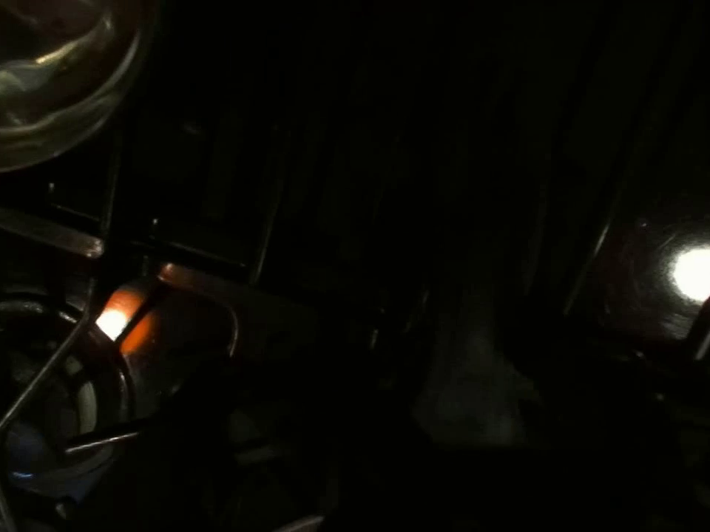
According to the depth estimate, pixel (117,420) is twenty-eight centimetres from the camera.
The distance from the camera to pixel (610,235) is twenty-two centimetres.
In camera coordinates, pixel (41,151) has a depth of sixteen centimetres.
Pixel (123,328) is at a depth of twenty-six centimetres.
